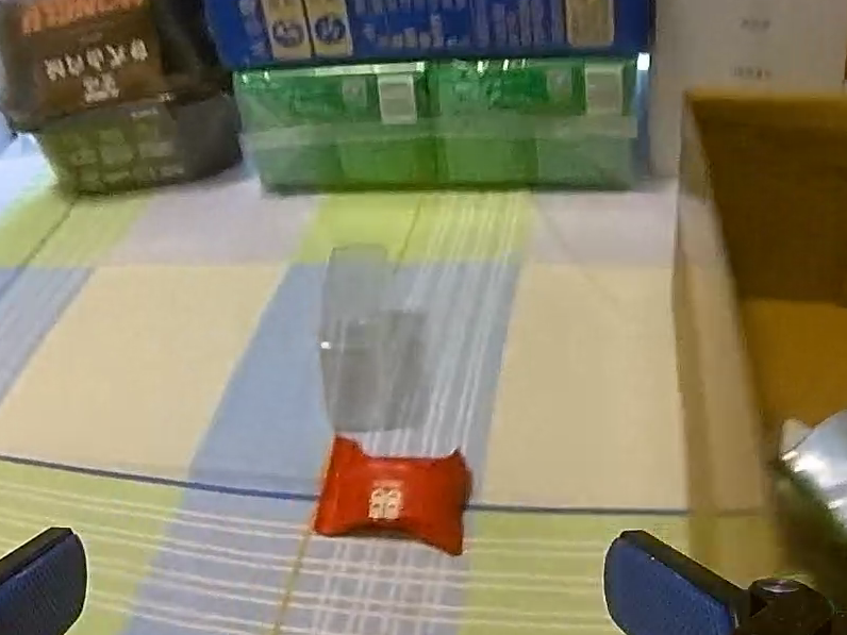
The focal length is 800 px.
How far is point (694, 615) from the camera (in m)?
0.096
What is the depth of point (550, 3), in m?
0.418
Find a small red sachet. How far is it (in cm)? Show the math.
Location: (403, 495)
Edges: (323, 482), (465, 504)
Apparent span = √((465 − 323)² + (504 − 482)²) = 144 px
Physical span ≈ 6.3 cm
Distance from the camera = focal length × physical span / apparent span = 800 × 6.3 / 144 = 35.0 cm
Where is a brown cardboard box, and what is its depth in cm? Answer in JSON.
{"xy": [824, 212], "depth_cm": 34.3}
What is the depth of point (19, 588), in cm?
9.7
